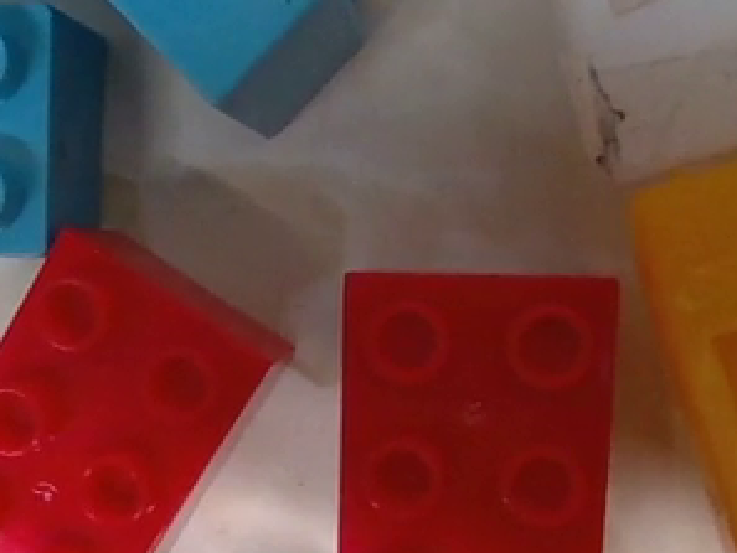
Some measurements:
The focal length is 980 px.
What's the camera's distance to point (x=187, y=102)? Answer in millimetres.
Estimated at 138 millimetres.
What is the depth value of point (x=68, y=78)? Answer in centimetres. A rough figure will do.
Roughly 13 centimetres.
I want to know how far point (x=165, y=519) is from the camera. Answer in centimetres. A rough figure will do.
It's 12 centimetres away.
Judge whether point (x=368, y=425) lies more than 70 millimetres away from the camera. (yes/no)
Yes
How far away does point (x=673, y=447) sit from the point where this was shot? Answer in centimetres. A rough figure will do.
I'd say 13 centimetres.
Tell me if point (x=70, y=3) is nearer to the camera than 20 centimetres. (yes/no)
Yes
